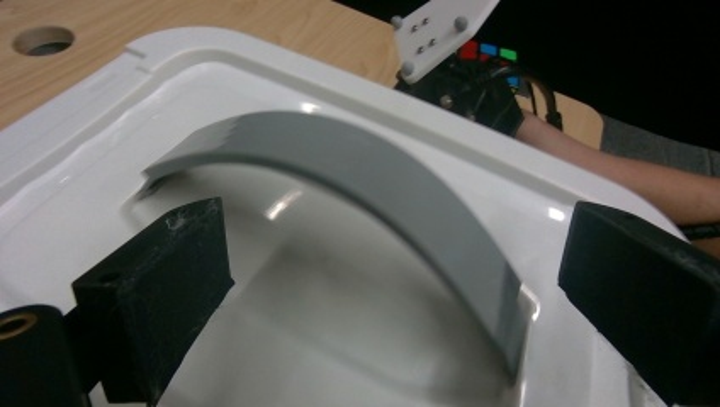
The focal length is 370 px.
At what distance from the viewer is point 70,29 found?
14.50 inches

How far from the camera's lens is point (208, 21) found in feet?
1.322

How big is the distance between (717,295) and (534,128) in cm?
22.4

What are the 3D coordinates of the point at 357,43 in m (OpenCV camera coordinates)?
(-0.001, -0.179, 0.410)

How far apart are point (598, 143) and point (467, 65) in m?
0.243

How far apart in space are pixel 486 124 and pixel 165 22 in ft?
1.195

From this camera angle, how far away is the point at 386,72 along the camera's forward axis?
386 millimetres

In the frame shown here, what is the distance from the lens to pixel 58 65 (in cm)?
33.8

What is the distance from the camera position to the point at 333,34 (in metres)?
0.415

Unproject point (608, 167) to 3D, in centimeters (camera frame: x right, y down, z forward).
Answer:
(18.3, -2.6, 26.7)

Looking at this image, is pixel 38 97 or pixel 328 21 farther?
pixel 328 21

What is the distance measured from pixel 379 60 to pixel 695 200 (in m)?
0.301

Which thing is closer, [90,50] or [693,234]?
[693,234]

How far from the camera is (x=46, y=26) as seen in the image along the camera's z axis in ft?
1.204

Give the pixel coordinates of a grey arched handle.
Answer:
(365, 182)

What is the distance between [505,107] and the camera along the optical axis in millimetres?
219

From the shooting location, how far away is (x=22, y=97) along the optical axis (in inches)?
12.24

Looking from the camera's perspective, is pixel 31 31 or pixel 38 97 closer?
pixel 38 97
